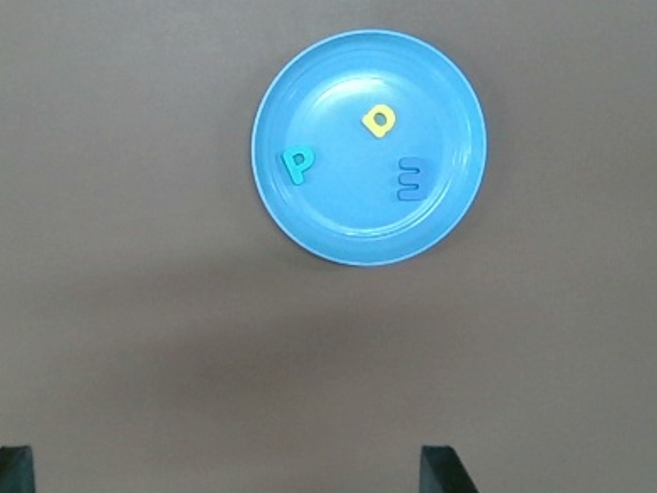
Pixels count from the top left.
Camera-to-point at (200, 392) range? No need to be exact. 598 millimeters
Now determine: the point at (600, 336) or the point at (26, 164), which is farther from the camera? the point at (600, 336)
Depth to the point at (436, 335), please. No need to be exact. 615 millimeters
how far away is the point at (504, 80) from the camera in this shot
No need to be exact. 576 millimeters
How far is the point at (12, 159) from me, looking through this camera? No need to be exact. 536 millimeters
